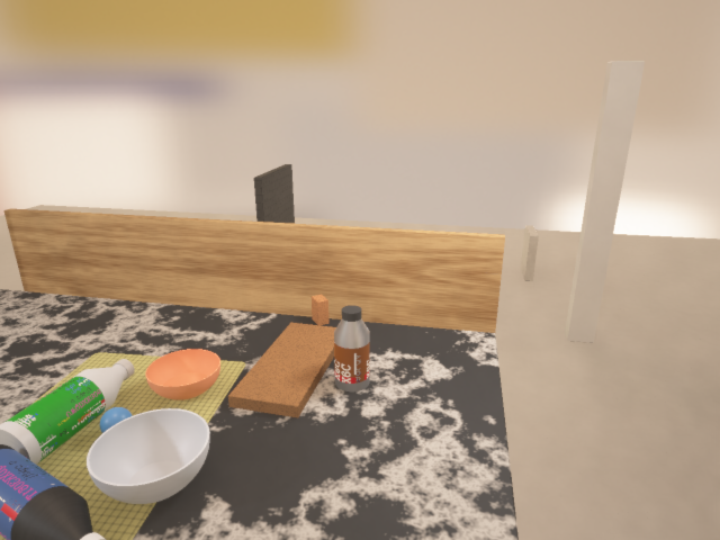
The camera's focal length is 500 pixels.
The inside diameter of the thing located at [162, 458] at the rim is 12.5 cm.
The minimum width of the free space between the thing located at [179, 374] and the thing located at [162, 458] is 7.5 cm.
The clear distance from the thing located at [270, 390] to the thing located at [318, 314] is 3.4 cm.
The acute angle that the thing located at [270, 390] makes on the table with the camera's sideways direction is 76°.
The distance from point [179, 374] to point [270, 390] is 17.1 cm.
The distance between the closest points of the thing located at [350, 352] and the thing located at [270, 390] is 2.3 cm.
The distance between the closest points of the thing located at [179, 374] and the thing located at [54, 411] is 2.5 cm.
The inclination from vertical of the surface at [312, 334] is 90°.
